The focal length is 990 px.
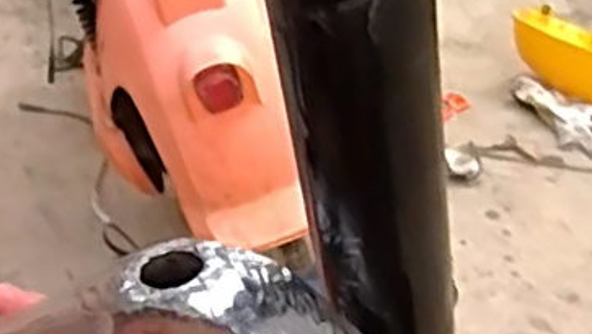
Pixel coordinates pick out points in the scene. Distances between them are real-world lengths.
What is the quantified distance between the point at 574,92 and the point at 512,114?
3.82 inches

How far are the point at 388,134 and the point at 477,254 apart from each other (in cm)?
104.5

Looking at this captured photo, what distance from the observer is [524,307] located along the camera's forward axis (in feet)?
3.68

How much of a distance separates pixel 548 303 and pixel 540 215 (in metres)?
0.16

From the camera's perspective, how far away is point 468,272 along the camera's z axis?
119.0 centimetres

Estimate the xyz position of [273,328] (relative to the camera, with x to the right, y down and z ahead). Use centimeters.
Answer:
(-0.5, 3.3, 20.3)

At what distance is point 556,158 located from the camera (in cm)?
134.7

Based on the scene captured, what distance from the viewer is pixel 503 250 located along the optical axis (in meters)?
1.20

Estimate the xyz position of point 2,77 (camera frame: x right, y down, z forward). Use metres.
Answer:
(-0.436, -0.133, 1.459)

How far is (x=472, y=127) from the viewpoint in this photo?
1.40 meters

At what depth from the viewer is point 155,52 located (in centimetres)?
85.6

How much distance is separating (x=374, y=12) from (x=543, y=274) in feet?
3.45

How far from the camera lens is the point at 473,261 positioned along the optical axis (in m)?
1.20

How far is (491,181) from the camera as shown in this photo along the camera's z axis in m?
1.31

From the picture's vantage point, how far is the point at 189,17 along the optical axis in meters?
0.84

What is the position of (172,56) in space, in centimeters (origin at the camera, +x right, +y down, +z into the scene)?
(-10.7, -9.6, 85.2)
